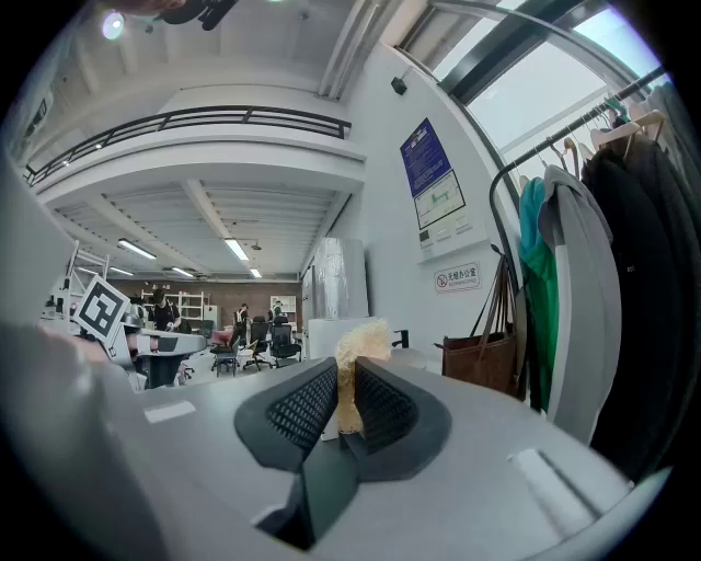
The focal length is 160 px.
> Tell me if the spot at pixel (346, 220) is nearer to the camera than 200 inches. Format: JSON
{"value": true}
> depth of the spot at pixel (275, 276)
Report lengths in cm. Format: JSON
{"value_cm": 473.4}
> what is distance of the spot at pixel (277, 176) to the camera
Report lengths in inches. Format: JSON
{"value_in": 56.1}
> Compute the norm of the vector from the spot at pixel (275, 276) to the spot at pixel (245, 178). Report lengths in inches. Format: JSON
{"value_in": 146.6}
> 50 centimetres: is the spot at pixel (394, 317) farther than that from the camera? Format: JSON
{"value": true}
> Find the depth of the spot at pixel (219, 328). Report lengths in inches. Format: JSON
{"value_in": 172.8}
